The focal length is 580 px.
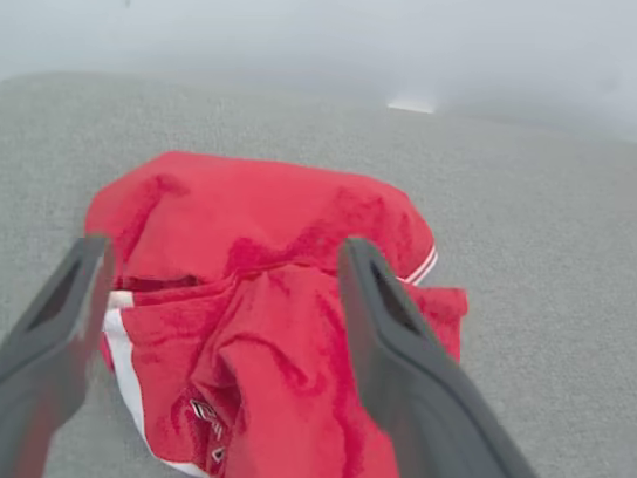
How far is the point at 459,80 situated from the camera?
2.447 ft

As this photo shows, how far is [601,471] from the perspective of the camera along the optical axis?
354 millimetres

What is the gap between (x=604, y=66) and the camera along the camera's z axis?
75.6 cm

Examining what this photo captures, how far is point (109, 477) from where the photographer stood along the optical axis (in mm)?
252

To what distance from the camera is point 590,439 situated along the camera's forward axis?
36.1cm

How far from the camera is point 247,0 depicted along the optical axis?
2.005ft

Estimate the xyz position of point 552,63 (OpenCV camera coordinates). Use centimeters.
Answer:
(28.3, -21.6, 74.0)

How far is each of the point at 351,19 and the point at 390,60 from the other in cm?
8.0

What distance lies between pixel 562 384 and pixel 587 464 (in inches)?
1.78

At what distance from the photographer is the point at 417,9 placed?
653mm

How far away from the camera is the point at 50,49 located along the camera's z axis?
0.621m

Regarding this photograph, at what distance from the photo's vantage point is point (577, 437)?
0.358 m

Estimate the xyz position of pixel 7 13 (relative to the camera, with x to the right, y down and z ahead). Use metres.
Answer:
(-0.338, -0.247, 0.576)

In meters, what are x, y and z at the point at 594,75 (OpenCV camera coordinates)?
(0.344, -0.207, 0.767)
